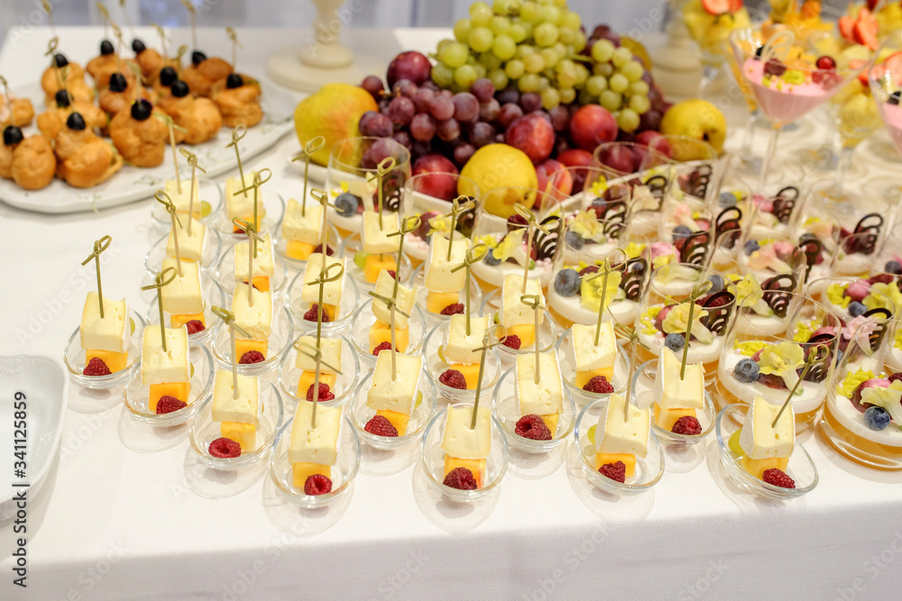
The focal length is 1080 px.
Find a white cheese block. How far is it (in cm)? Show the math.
Location: (765, 432)
Edge pixels: (766, 399), (767, 458)
Apparent size = √((767 - 766)² + (458 - 399)²) = 59 px
Actual size ≈ 3.6 cm
Depth = focal length · actual size / apparent size = 1080 · 3.6 / 59 = 65.9 cm
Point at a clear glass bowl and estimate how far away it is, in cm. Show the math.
Location: (750, 481)
Edge pixels: (716, 428), (808, 491)
Apparent size = √((808 - 716)² + (491 - 428)²) = 112 px
Actual size ≈ 7.0 cm
Depth = focal length · actual size / apparent size = 1080 · 7.0 / 112 = 67.5 cm
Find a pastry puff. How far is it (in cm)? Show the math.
Location: (84, 156)
Edge pixels: (59, 132), (106, 178)
Apparent size = √((106 - 59)² + (178 - 132)²) = 66 px
Actual size ≈ 5.3 cm
Depth = focal length · actual size / apparent size = 1080 · 5.3 / 66 = 86.7 cm
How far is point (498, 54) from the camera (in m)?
0.94
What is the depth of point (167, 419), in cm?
66.5
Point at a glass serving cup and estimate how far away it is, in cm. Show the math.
Location: (780, 337)
Edge pixels: (746, 404), (814, 301)
Apparent size = √((814 - 746)² + (404 - 301)²) = 123 px
Actual size ≈ 8.3 cm
Depth = focal length · actual size / apparent size = 1080 · 8.3 / 123 = 72.9 cm
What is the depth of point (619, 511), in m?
0.66
